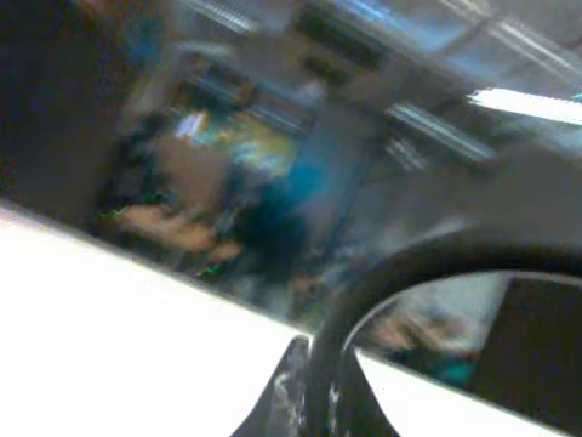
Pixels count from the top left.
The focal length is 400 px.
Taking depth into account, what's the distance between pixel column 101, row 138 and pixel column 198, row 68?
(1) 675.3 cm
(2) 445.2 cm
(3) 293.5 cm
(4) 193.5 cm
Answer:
(4)
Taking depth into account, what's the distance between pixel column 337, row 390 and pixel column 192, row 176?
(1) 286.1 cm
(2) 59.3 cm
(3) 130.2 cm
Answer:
(1)
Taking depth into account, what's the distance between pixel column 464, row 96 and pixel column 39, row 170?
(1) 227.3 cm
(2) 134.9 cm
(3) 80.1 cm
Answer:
(1)
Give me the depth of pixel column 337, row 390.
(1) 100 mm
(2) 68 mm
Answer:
(2)
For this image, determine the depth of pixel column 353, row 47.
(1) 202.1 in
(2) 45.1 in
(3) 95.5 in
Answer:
(3)
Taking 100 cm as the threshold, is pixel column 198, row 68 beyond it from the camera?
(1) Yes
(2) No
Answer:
(1)
